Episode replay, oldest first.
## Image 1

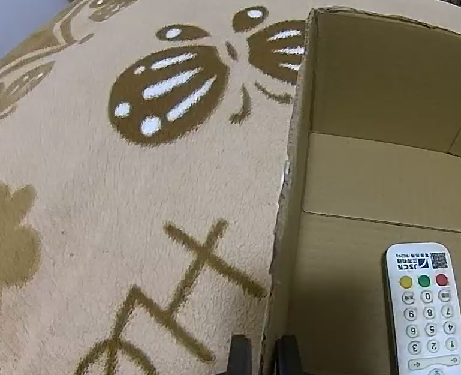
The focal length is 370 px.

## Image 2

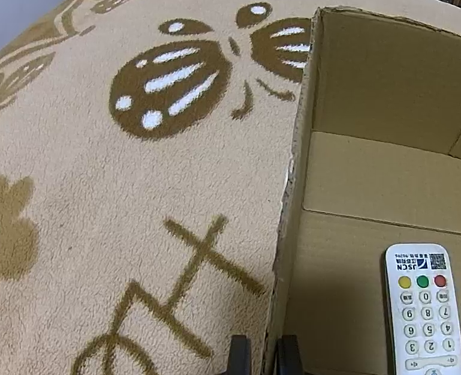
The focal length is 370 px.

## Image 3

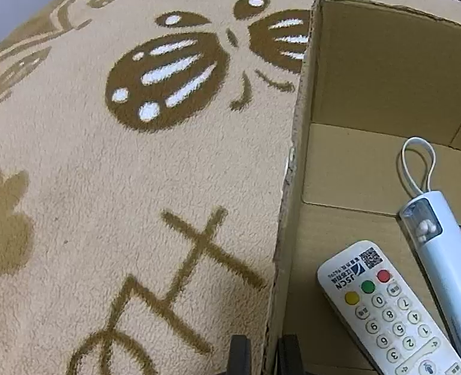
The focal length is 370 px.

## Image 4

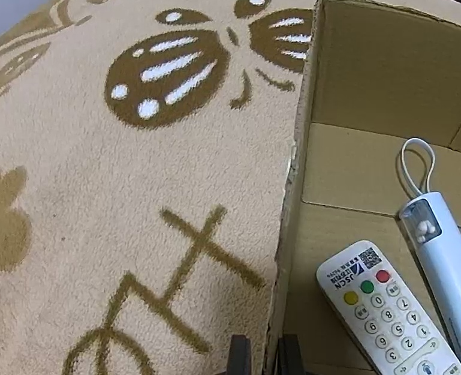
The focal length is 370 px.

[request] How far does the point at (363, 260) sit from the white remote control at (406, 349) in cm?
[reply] 5.3cm.
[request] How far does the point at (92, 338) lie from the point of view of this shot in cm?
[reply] 19.1cm.
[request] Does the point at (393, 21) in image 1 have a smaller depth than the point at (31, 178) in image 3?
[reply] Yes.
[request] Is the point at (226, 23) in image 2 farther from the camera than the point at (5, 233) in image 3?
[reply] Yes.
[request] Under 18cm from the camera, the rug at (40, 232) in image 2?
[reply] No.
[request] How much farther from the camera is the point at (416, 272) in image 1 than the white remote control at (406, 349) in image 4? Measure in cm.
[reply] 2.6cm.
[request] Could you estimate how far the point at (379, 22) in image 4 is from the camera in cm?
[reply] 17.8cm.
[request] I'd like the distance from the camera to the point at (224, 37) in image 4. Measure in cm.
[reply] 32.4cm.
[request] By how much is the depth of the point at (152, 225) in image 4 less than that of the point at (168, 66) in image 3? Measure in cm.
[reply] 8.3cm.
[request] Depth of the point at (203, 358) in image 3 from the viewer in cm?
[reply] 18.3cm.
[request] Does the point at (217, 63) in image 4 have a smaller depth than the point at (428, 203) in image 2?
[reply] No.
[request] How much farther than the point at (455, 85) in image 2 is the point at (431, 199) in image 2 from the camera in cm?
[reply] 3.3cm.
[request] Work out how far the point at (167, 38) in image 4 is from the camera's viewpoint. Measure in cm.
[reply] 33.0cm.
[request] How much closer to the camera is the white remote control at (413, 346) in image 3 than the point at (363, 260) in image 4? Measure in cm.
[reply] 3.0cm.
